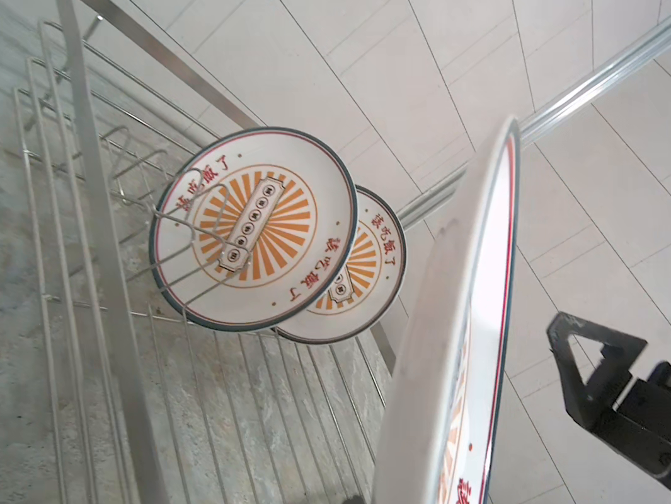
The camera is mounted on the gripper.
Prompt: Let me know the depth of the spot at (x=352, y=98). (in meters)
Response: 0.673 m

Prompt: distance from the spot at (x=406, y=69) to the spot at (x=31, y=447)? (in meters)
Response: 0.620 m

Prompt: Estimate the real-world distance between the spot at (x=368, y=302) and the spot at (x=213, y=11). (in meters)
Response: 0.364 m

Prompt: How far away does the spot at (x=368, y=302) sit from the point where this was shot? (in meters)
Response: 0.437 m

